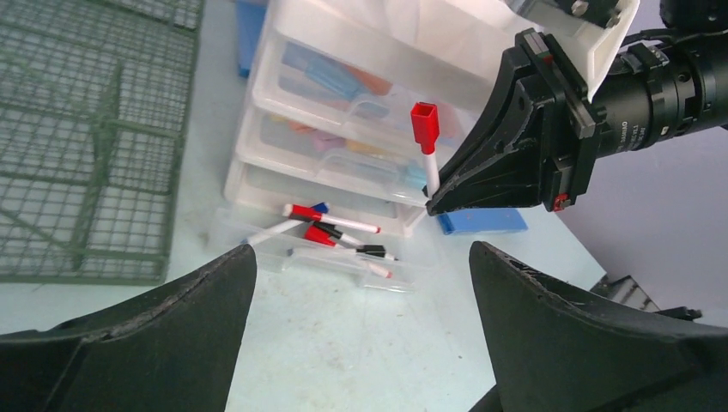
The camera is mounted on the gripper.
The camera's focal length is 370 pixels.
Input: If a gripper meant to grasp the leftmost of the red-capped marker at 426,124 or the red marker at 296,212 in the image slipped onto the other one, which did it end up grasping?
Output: the red-capped marker
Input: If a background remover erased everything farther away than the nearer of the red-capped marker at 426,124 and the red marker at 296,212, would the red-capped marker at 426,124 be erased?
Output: no
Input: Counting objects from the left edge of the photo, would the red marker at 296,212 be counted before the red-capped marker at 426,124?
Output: yes
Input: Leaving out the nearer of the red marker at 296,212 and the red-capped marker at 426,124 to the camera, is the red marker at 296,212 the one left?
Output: yes
